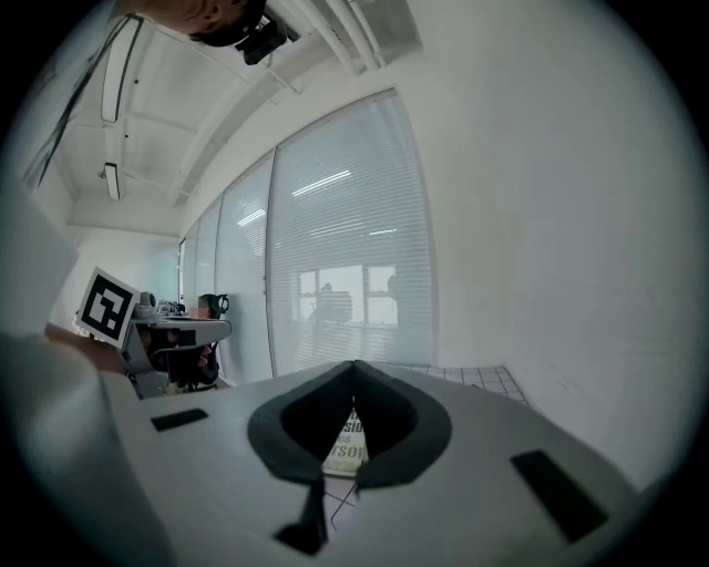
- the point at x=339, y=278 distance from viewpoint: 85.2 centimeters
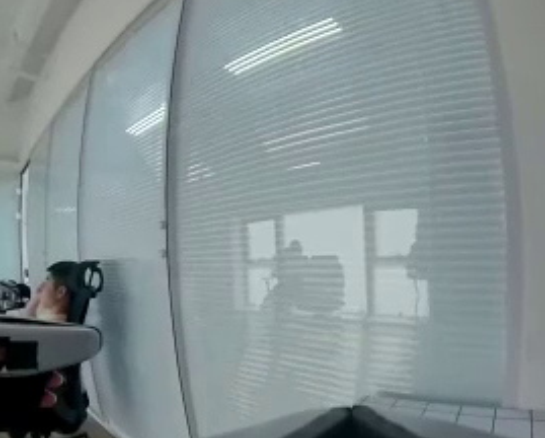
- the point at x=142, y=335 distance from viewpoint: 126.7 centimeters
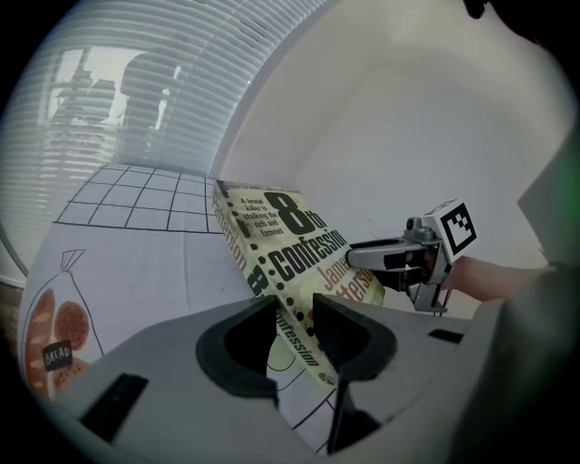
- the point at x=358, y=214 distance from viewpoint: 35.7 centimeters
